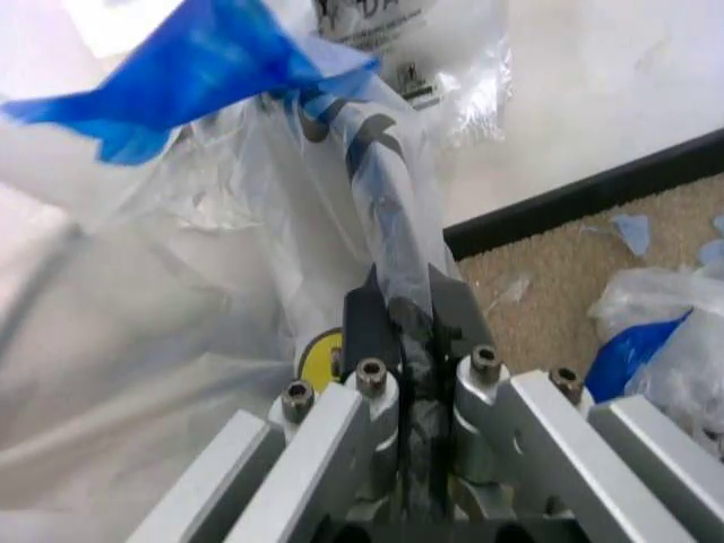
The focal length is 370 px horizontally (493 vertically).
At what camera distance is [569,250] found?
476mm

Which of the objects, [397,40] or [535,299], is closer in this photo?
[397,40]

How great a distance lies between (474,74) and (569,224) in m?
0.275

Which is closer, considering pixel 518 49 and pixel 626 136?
pixel 518 49

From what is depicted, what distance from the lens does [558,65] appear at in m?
0.371

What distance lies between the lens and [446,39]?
11.30 inches

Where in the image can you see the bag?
(390, 225)

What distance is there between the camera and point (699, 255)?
420 mm

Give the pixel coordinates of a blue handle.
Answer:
(192, 69)

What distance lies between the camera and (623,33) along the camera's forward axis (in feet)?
1.171

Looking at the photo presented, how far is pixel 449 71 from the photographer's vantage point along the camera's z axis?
301 mm

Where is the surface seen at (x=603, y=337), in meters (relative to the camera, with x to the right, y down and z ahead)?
(0.255, 0.049, 0.379)

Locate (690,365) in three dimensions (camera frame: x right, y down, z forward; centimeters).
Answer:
(26.8, 5.5, 29.4)

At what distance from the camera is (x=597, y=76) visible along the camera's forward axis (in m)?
0.381

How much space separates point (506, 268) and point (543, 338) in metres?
0.089

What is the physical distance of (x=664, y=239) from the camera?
441 mm

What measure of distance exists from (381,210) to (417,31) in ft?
0.710

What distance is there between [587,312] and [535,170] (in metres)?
0.142

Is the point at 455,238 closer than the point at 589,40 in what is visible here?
No
